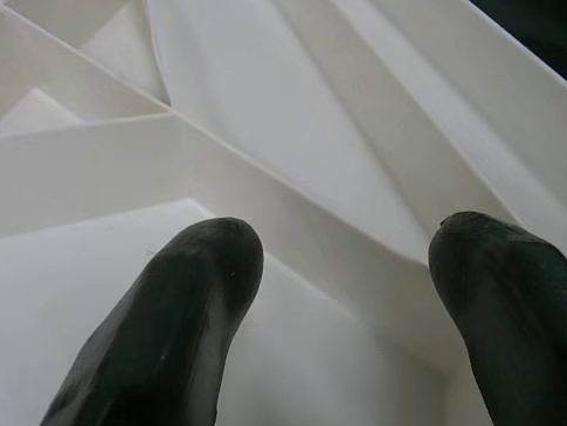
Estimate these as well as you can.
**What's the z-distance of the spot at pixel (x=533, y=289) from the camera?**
6.6 cm

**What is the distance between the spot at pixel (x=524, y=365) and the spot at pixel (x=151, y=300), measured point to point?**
5.2 cm

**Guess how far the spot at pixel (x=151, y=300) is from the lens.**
6.6 cm

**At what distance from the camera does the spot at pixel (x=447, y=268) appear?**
9.0 cm

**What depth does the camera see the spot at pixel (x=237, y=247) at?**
8.8 cm

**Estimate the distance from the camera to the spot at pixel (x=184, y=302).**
6.7 cm

